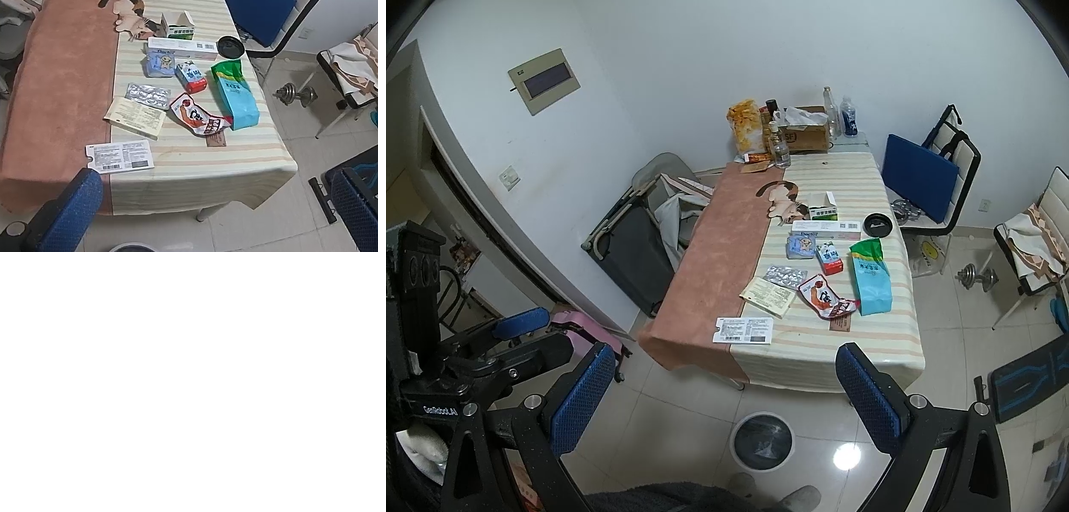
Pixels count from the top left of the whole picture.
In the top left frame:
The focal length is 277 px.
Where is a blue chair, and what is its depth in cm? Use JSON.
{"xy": [260, 4], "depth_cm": 145.0}
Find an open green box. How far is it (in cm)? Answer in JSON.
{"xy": [180, 25], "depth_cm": 86.1}
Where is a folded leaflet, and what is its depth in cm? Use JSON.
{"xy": [136, 117], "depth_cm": 64.8}
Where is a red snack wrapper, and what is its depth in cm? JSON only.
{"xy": [197, 117], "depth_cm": 70.4}
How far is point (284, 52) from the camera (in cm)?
221.5
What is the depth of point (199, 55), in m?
0.851
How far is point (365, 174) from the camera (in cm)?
151.9
